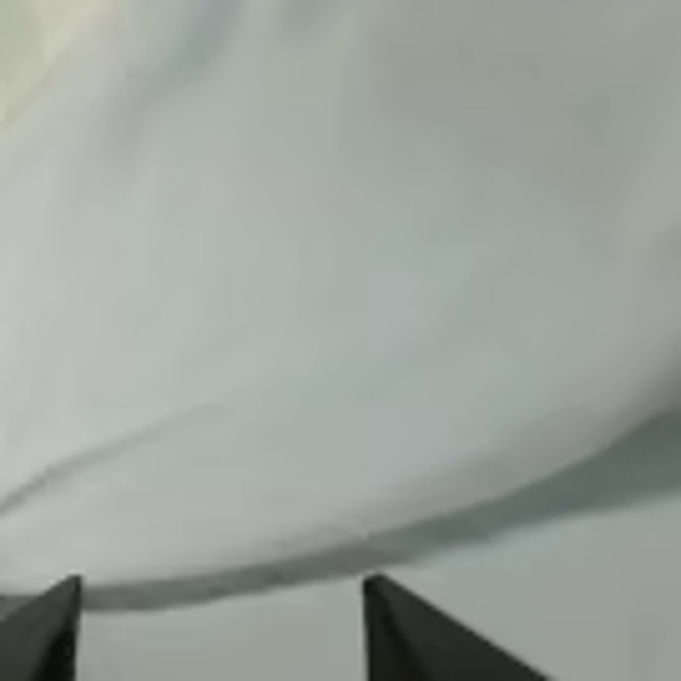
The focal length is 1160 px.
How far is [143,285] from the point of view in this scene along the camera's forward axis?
36.4 cm

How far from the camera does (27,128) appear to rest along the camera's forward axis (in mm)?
402

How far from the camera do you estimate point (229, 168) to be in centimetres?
32.5

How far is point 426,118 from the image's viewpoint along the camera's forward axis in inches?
10.63

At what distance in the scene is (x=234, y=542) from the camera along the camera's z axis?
0.347m

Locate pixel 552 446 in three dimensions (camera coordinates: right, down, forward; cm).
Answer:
(4.6, 2.3, 25.8)

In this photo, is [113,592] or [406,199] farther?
[113,592]

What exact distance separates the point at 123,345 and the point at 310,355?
0.298 feet

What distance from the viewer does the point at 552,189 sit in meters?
0.249

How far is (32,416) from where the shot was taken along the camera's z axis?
0.427 m

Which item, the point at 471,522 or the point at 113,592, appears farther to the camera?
the point at 113,592

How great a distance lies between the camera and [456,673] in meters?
0.155

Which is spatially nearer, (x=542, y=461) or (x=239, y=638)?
(x=542, y=461)

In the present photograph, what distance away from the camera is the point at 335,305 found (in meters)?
0.301

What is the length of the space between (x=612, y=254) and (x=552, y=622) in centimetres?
8.5

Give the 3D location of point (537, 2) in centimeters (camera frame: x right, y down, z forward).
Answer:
(4.0, -6.9, 24.5)

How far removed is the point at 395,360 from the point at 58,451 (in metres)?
0.177

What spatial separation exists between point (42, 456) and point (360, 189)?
0.198 m

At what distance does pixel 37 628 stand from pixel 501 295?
13.7cm

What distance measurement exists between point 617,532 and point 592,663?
3.2cm

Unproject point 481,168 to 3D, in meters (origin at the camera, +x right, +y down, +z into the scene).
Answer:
(0.031, -0.038, 0.261)
